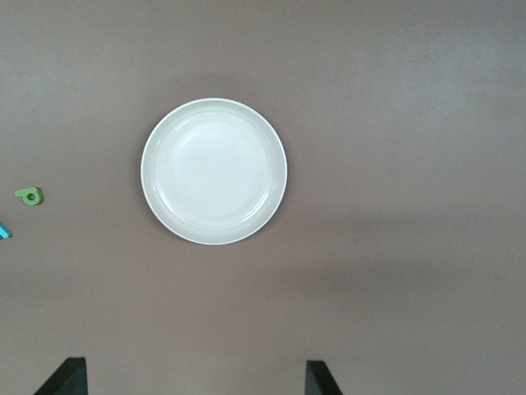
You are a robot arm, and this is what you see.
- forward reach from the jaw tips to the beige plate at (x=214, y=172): 37.5 cm
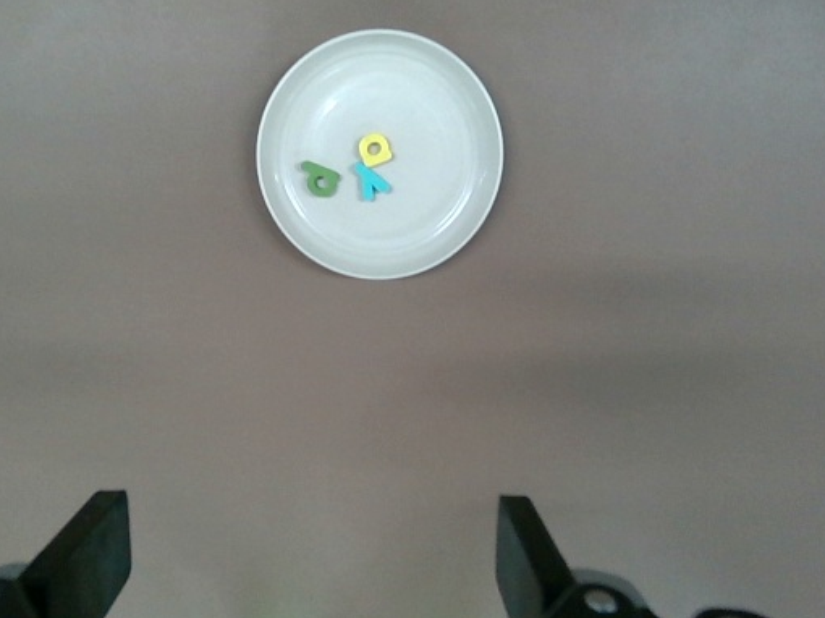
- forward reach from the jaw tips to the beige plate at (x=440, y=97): 36.5 cm
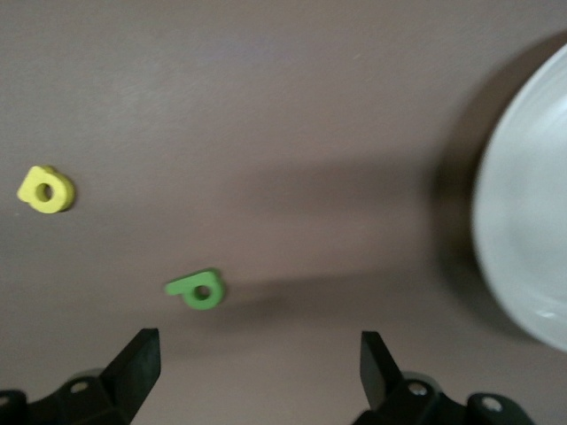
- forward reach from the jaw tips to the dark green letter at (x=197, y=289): 5.6 cm
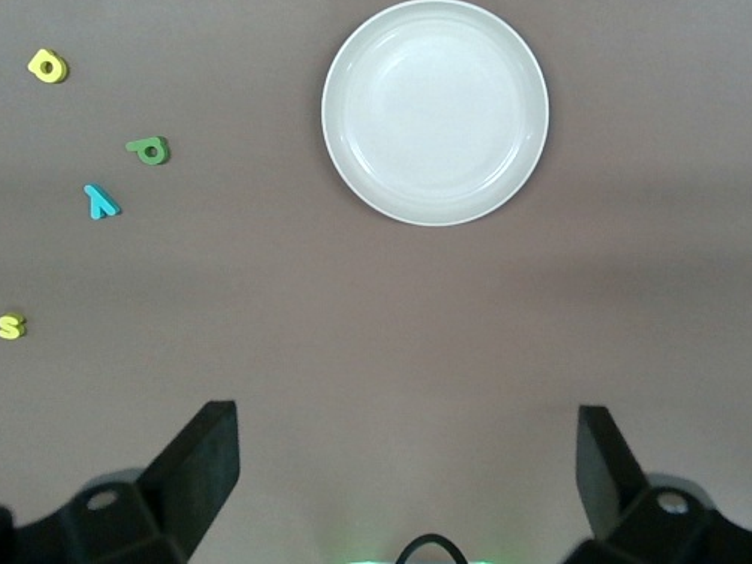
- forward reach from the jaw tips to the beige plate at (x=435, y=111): 37.5 cm
